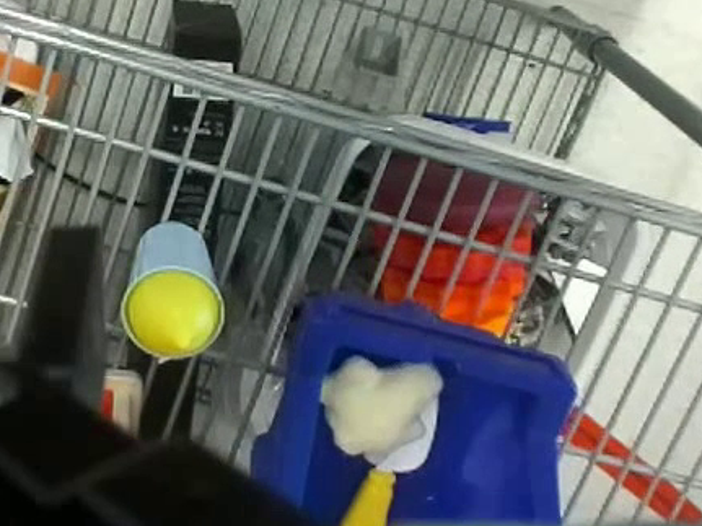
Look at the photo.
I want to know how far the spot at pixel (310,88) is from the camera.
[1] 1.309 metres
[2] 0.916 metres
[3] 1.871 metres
1
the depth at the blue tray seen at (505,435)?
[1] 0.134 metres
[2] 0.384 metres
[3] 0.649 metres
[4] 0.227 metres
3
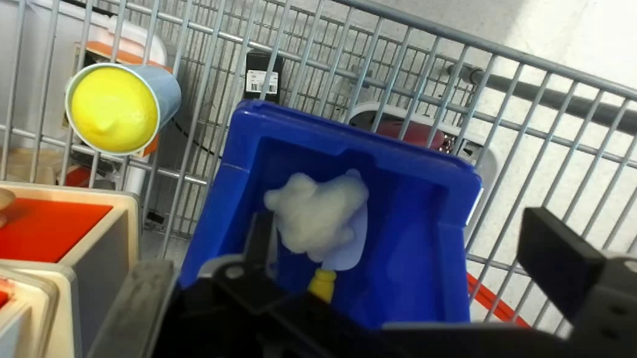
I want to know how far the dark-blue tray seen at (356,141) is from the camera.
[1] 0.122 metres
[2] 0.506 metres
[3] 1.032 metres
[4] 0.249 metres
4
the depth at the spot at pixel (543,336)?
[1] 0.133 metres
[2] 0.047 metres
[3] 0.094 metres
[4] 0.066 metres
3
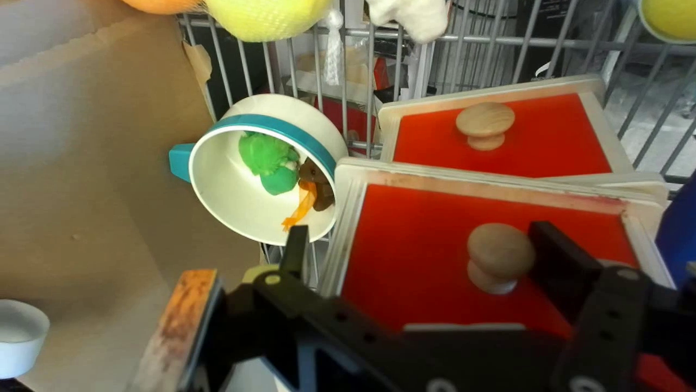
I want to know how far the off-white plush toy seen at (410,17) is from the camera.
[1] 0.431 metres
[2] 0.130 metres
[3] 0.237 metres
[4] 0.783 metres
3
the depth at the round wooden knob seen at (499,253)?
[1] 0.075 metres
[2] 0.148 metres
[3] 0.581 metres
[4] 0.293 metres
2
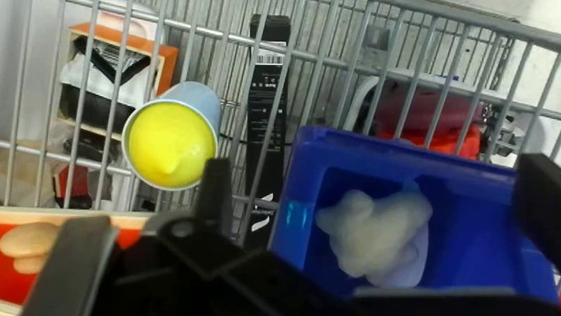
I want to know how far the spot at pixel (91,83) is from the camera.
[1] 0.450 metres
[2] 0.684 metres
2
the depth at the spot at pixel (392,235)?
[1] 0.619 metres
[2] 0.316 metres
2
